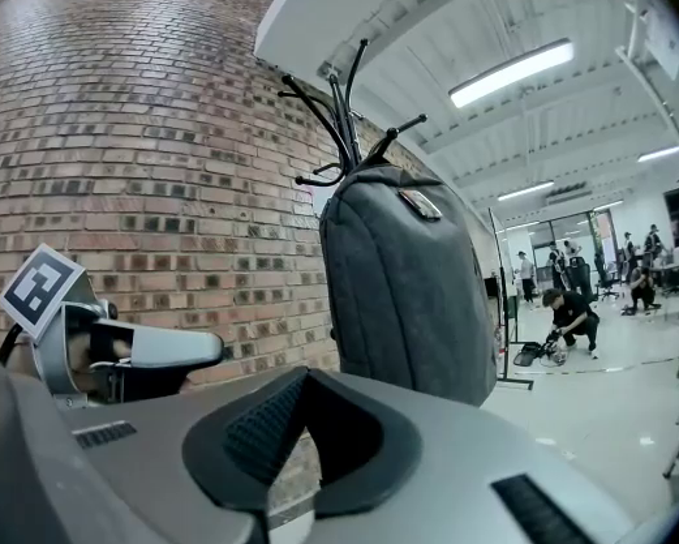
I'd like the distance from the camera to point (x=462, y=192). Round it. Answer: 312 cm
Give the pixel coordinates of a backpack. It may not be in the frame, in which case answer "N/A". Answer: (x=408, y=279)
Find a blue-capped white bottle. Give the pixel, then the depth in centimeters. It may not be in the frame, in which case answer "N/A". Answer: N/A
